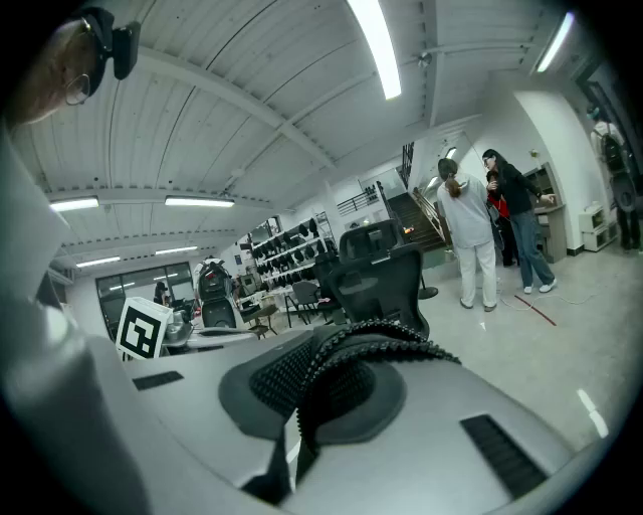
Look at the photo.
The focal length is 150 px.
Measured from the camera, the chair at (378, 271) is 2.4 feet away.
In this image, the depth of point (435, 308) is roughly 5.5 feet.
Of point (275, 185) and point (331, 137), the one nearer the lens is point (331, 137).
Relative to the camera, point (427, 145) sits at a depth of 9.0 feet.
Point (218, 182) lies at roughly 7.4 feet from the camera.
